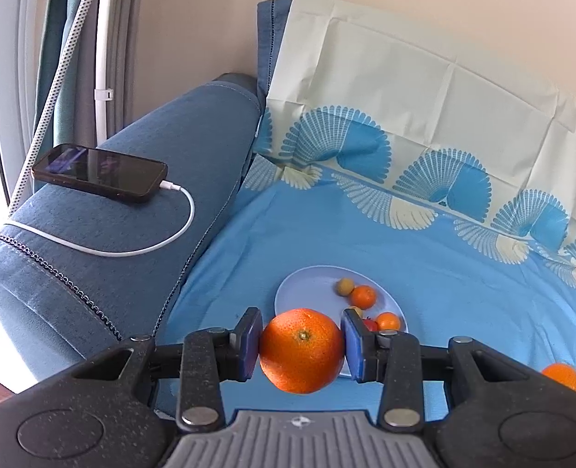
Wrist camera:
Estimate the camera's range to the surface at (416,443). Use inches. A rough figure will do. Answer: I'd estimate 2 in.
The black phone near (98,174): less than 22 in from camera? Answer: yes
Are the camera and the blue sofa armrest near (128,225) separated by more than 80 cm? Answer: no
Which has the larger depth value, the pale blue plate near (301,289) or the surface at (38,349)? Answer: It's the pale blue plate near (301,289).
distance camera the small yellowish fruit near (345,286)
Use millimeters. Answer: 504 mm.
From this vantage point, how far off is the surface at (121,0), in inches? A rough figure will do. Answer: Looks like 27 in.
